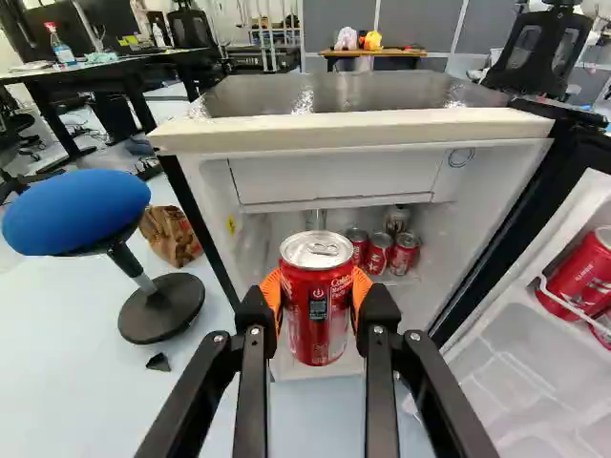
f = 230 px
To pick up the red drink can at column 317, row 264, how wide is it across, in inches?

It's about 1.8 in across.

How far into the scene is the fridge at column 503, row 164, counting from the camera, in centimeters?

Around 30.5 cm.

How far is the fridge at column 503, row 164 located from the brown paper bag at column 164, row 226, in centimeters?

Approximately 120.3 cm.

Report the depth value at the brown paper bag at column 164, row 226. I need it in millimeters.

1046 mm, roughly.

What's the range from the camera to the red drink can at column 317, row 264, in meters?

Approximately 0.146 m.

